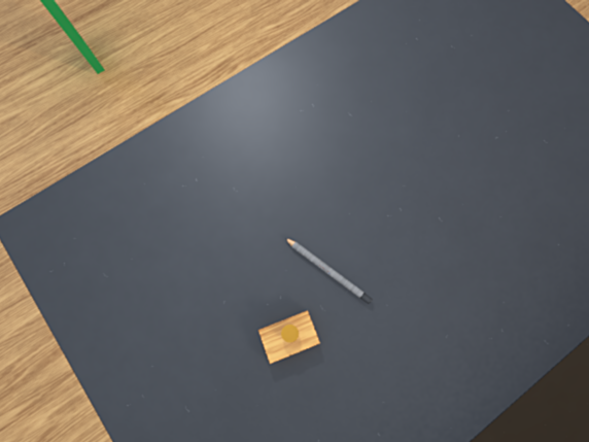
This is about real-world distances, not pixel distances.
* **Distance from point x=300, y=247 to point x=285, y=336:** 4.9 inches
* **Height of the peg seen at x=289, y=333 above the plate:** 0.4 inches
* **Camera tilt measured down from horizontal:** 72 degrees
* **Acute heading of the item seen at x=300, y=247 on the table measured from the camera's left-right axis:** 38 degrees
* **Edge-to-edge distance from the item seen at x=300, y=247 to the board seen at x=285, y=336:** 2.3 inches
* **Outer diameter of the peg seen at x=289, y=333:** 0.9 inches
